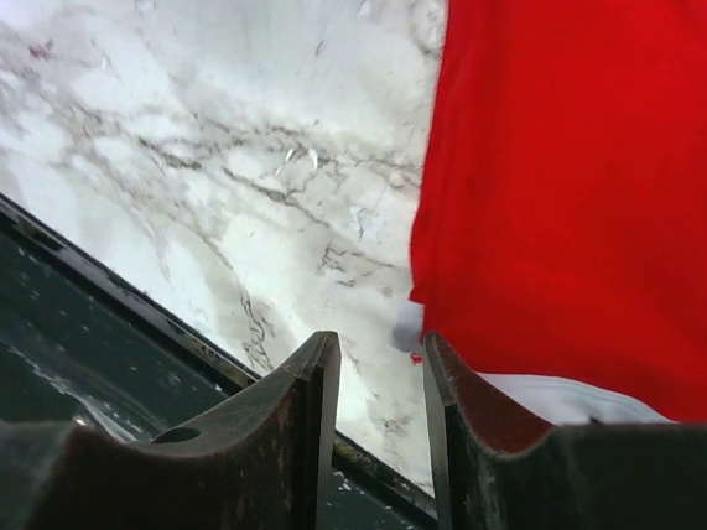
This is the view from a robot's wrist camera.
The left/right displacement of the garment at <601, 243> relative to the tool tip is 6.5 centimeters to the right.
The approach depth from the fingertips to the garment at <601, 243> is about 1.8 centimeters.
